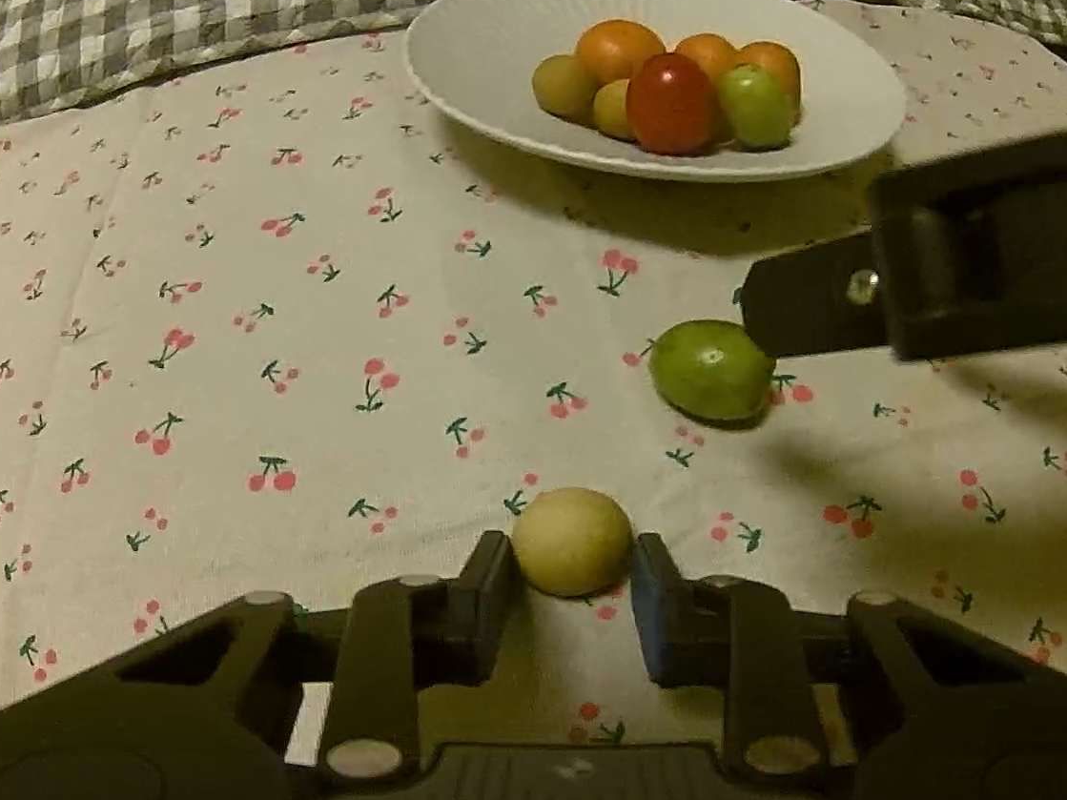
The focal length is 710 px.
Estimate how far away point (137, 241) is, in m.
0.244
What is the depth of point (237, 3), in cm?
32.4
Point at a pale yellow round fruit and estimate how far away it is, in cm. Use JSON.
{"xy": [573, 540], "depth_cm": 15.4}
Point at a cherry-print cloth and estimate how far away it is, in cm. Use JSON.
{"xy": [154, 355], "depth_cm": 20.8}
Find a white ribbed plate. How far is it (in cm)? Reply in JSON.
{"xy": [478, 45], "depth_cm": 29.2}
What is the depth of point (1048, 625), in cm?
15.5
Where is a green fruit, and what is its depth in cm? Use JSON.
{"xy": [711, 372], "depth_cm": 18.6}
